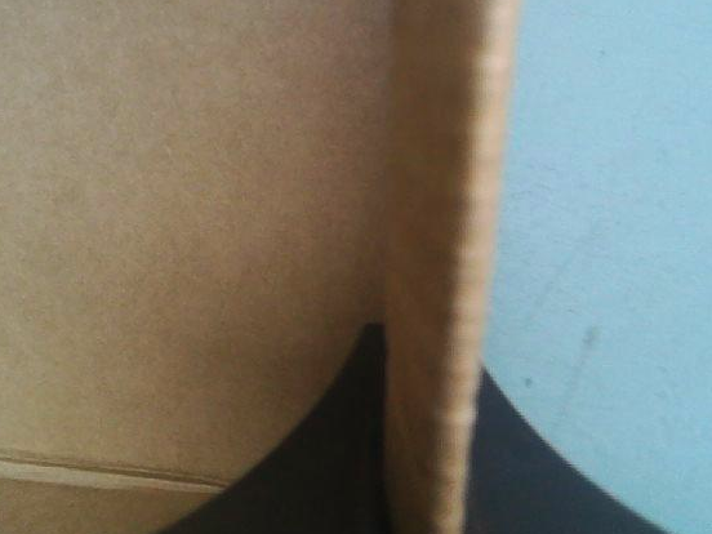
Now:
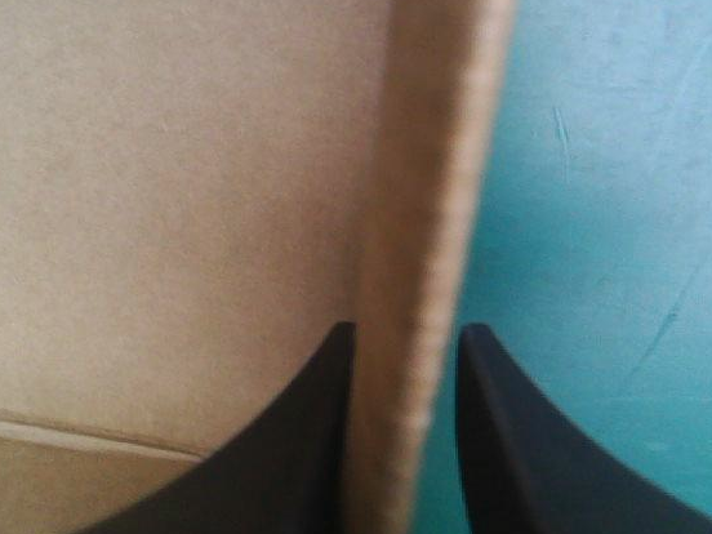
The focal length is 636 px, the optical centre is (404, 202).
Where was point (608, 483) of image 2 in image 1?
on the gripper
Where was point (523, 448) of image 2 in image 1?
on the gripper
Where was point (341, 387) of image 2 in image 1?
on the gripper
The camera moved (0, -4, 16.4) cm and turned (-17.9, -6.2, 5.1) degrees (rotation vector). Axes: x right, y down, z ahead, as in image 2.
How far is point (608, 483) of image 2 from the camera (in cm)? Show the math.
In image 1: it moves with the camera, so can't triangulate
Depth ≈ 7.1 cm
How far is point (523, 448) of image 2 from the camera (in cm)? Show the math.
In image 1: it moves with the camera, so can't triangulate
Depth ≈ 7.9 cm
